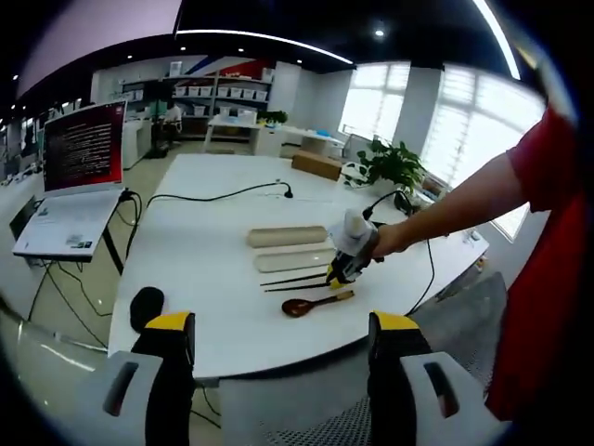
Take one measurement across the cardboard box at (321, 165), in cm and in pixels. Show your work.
True size ≈ 29.2 cm
Edges: (293, 157), (340, 171)
Size in the image = √((340 - 293)² + (171 - 157)²) = 49 px
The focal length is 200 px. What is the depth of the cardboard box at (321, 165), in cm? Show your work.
Distance from the camera = focal length × true size / size in the image = 200 × 29.2 / 49 = 119.2 cm
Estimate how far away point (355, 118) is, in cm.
397.1
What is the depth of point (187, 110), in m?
4.513
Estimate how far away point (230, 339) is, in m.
0.289
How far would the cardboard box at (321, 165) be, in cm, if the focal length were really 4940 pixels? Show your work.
Distance from the camera = focal length × true size / size in the image = 4940 × 29.2 / 49 = 2943.8 cm
